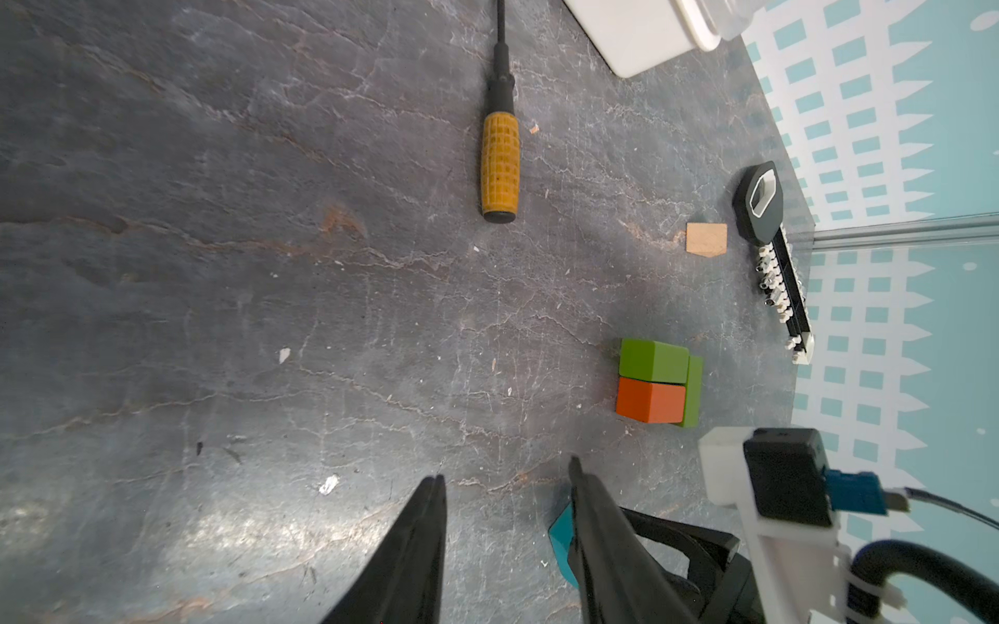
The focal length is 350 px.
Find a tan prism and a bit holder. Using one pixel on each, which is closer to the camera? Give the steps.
Tan prism: at (705, 237), depth: about 36.4 cm
Bit holder: at (778, 270), depth: about 48.2 cm
Comparison: 36.4 < 48.2
Closer to the camera: tan prism
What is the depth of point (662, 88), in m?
0.332
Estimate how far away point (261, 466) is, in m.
0.143
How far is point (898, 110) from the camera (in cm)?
50.4
